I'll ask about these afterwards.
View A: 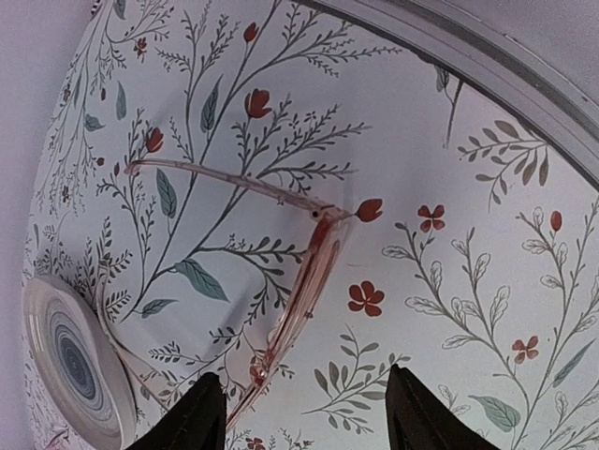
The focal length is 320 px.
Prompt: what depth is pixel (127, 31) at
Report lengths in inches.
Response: about 7.2 inches

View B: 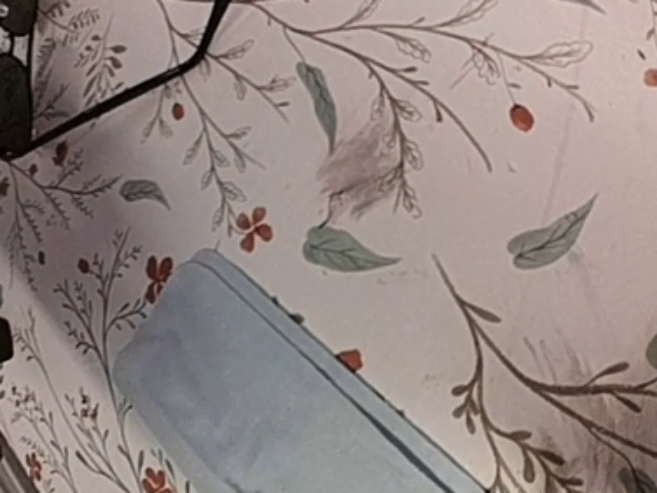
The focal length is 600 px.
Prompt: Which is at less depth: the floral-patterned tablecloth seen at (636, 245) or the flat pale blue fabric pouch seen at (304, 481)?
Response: the floral-patterned tablecloth

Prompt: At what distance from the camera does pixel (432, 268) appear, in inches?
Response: about 6.3 inches

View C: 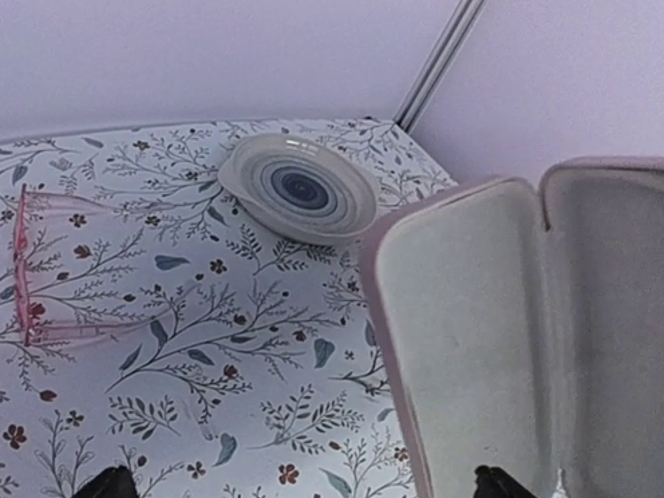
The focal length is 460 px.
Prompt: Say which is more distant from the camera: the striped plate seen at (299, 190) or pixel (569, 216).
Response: the striped plate seen at (299, 190)

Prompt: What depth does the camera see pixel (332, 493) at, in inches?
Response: about 12.2 inches

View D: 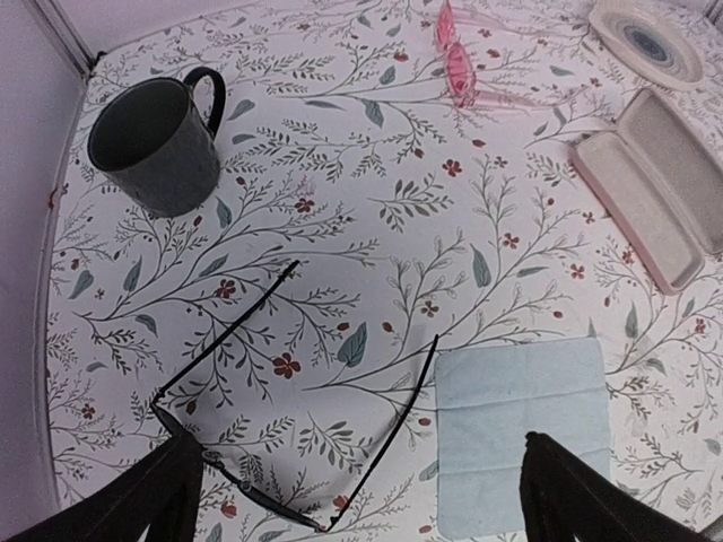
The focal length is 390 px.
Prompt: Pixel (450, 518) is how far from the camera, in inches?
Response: about 8.6 inches

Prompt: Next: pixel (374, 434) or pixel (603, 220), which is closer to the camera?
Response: pixel (374, 434)

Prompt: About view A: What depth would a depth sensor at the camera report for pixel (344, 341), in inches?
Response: about 5.6 inches

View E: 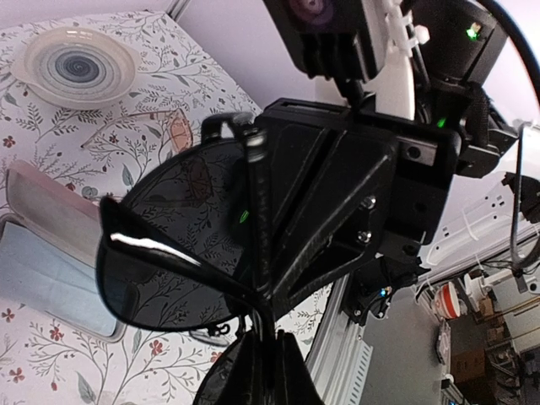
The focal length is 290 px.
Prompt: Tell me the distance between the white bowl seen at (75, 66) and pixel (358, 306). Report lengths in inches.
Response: about 24.5 inches

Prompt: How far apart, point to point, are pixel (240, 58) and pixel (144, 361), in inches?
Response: about 25.6 inches

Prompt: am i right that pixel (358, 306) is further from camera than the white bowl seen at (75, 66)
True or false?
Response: true

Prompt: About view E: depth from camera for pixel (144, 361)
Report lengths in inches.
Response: about 9.4 inches

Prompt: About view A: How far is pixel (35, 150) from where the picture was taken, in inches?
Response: about 9.7 inches

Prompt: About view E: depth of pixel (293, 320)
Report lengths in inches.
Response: about 15.5 inches

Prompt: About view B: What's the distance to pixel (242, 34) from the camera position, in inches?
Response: about 8.2 inches

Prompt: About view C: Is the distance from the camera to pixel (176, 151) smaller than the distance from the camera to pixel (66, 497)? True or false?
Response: false

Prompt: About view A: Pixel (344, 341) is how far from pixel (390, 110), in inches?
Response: about 4.2 inches

